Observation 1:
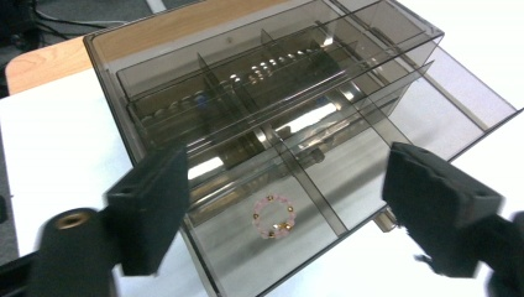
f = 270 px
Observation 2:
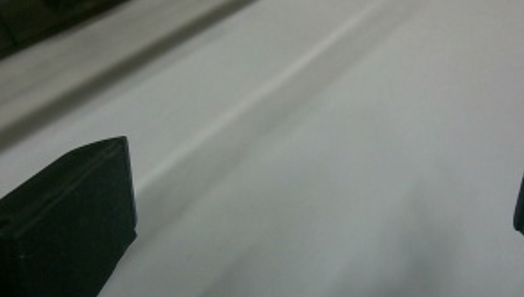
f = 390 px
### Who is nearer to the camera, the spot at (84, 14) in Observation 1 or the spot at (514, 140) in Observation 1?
spot at (514, 140) in Observation 1

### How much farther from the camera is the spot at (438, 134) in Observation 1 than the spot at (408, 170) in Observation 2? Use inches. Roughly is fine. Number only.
5

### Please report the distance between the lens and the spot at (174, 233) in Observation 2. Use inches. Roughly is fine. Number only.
5

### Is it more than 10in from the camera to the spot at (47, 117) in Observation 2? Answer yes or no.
no

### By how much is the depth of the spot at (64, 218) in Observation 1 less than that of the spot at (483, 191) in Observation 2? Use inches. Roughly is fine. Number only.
3

